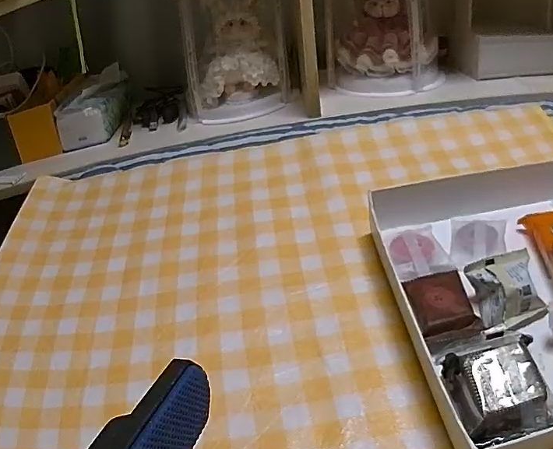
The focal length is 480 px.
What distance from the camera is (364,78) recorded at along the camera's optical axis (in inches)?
28.21

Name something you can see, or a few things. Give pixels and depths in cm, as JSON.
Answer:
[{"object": "brown square", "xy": [443, 305], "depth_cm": 37.2}, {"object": "shallow white box", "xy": [491, 180], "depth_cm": 45.2}, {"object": "cloth", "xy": [190, 278], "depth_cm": 44.8}]

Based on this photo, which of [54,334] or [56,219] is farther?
[56,219]

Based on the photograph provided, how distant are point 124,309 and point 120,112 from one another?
0.433 m

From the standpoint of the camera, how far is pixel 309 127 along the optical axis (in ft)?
2.077

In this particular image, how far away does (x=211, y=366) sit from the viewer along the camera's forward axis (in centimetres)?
37.0

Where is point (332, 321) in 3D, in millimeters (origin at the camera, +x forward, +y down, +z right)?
(389, 78, 43)

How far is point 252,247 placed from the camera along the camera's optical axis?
47.3 cm

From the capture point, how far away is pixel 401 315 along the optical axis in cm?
38.4

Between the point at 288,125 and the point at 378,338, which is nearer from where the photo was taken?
the point at 378,338

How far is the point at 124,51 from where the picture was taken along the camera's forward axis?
84.3cm

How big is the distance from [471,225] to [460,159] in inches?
4.93

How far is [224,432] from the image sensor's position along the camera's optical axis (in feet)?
1.056

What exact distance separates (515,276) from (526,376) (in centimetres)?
10.0

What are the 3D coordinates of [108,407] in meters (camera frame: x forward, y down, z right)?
(0.344, 0.135, -0.136)

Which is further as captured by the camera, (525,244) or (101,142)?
(101,142)

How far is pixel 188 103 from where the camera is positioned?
74.1cm

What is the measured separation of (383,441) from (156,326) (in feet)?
0.689
